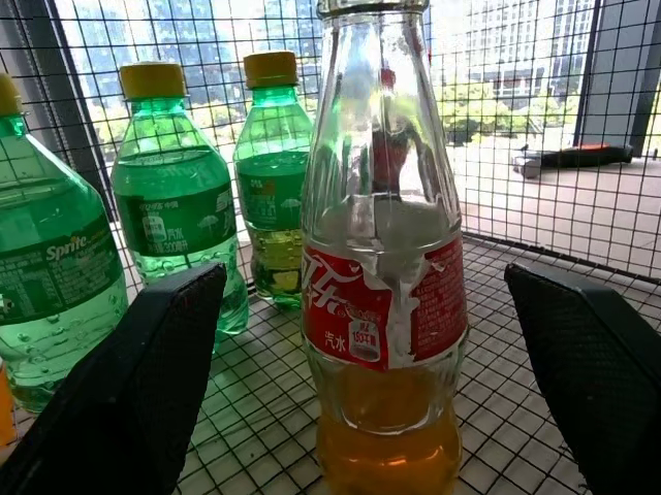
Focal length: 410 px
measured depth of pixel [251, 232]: 0.26m
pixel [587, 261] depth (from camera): 0.31m
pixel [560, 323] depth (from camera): 0.08m
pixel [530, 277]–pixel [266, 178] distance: 0.18m
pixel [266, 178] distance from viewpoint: 0.24m
